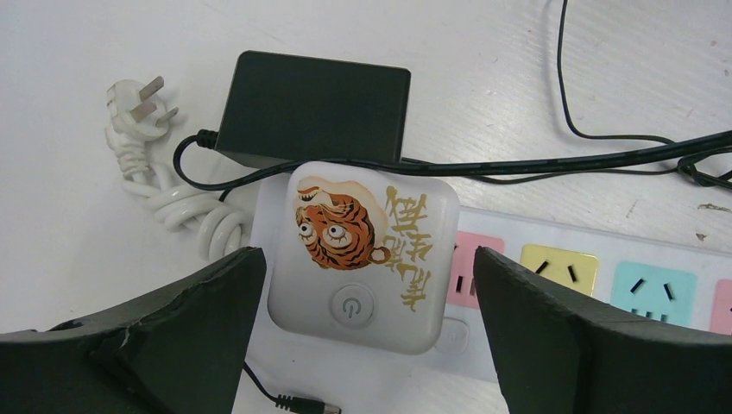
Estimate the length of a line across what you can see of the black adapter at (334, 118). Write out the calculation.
Physical span ≈ 7.2 cm
Edge pixels: (225, 106), (403, 126)
Apparent span = √((403 - 225)² + (126 - 106)²) = 179 px
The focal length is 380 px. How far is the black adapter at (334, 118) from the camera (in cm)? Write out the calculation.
Distance = focal length × physical span / apparent span = 380 × 7.2 / 179 = 15.3 cm
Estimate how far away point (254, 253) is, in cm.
14.2
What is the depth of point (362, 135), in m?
0.14
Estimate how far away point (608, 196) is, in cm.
20.1
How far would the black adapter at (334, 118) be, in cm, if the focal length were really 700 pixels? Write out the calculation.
Distance = focal length × physical span / apparent span = 700 × 7.2 / 179 = 28.2 cm
